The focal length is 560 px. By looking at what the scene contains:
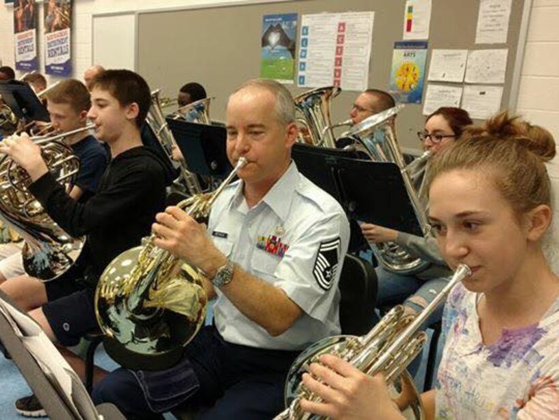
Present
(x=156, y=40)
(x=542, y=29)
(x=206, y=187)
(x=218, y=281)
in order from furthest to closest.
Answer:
(x=156, y=40)
(x=206, y=187)
(x=542, y=29)
(x=218, y=281)

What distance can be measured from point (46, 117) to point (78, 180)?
67.6 inches

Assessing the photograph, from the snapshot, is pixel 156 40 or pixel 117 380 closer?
pixel 117 380

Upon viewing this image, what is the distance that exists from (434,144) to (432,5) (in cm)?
157

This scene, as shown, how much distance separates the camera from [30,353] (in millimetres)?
859

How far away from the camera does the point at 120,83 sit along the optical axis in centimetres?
244

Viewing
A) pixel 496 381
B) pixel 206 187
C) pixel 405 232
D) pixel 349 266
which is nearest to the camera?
pixel 496 381

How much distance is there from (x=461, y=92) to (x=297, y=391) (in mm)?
2983

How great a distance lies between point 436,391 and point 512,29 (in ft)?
9.65

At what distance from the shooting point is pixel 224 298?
178 centimetres

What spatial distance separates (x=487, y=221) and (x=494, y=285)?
0.41 ft

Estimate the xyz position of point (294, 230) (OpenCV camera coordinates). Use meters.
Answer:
(0.04, 0.06, 1.71)

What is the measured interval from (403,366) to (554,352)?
29 centimetres

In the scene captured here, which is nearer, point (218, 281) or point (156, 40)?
point (218, 281)

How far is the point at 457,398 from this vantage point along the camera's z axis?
119 centimetres

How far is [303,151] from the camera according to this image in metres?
2.45

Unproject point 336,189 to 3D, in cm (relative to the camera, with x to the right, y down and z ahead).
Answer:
(24, -9, 236)

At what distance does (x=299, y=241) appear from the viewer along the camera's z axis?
5.46 ft

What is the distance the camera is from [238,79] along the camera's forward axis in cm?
540

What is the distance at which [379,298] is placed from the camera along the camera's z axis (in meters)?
2.64

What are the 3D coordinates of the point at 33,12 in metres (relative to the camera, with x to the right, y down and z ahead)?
(-3.65, -2.92, 8.14)

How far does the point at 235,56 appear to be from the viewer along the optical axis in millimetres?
5419

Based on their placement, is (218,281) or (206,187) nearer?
(218,281)
